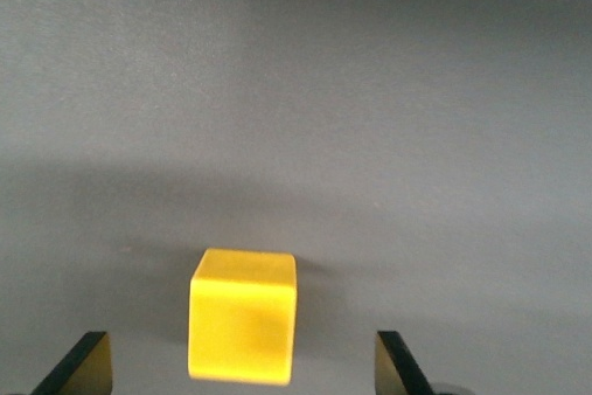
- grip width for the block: 5 cm.
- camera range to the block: 21 cm.
